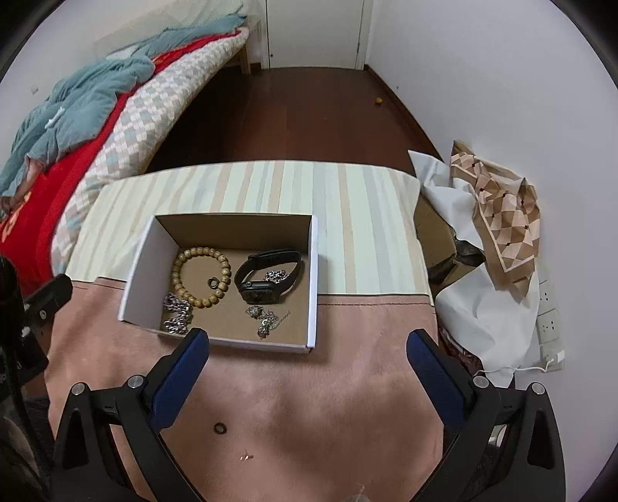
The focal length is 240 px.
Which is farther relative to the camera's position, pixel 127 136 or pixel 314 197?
pixel 127 136

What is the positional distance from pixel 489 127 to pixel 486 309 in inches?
25.25

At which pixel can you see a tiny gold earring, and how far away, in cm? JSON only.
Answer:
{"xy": [245, 458], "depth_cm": 17.4}

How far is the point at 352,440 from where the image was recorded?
7.40 inches

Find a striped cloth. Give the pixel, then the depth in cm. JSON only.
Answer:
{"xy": [270, 185], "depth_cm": 32.5}

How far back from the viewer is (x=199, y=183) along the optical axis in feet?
1.056

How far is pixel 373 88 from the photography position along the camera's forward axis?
1432mm

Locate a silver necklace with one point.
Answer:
(267, 319)

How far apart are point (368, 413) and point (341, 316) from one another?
11.0 centimetres

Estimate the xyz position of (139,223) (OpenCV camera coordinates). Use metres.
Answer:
(-0.257, -0.060, 0.295)

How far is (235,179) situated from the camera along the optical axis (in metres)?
0.330

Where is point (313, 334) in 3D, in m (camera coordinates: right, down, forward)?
(0.004, 0.053, 0.170)

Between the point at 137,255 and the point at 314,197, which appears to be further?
the point at 314,197

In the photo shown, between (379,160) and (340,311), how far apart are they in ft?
3.220

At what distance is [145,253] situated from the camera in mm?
205

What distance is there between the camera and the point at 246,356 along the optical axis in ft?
0.737

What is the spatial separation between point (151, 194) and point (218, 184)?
12.4 centimetres

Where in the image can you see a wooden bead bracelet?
(201, 276)

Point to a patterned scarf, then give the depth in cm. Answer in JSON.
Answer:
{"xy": [502, 216], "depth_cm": 50.4}

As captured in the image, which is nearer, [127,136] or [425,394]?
[425,394]

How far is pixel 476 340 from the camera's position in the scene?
1.597 feet

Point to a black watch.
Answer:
[267, 276]

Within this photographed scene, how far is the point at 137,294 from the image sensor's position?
7.54 inches
